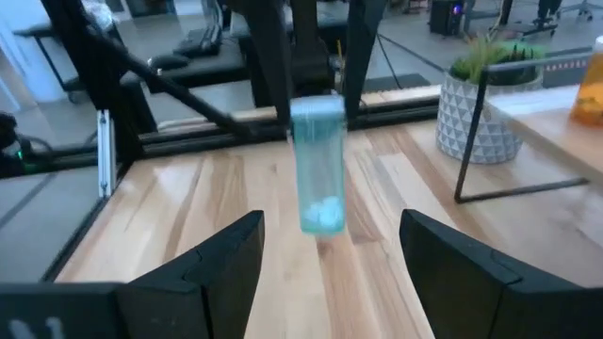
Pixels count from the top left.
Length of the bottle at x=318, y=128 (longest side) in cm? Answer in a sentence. It measures roughly 6.4 centimetres.
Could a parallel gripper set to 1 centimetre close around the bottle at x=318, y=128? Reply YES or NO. NO
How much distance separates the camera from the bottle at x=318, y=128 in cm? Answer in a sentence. I'd say 13.5 centimetres.
